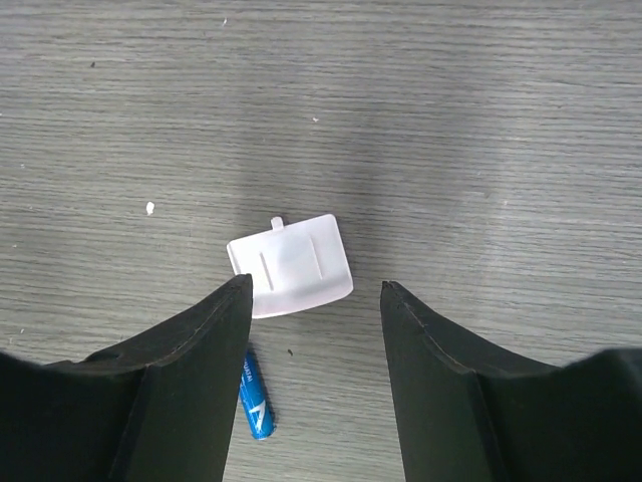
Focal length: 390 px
1. How far should the end effector advance along its axis to be level with the small white battery cover seen at (292, 263)?
1.9 cm.
2. Checking alignment with the small white battery cover seen at (292, 263): does the arm go left or right?
(A) right
(B) left
(B)
3. Which way is the blue battery seen at (256, 397) from the gripper, left or right?
(A) left
(B) right
(A)
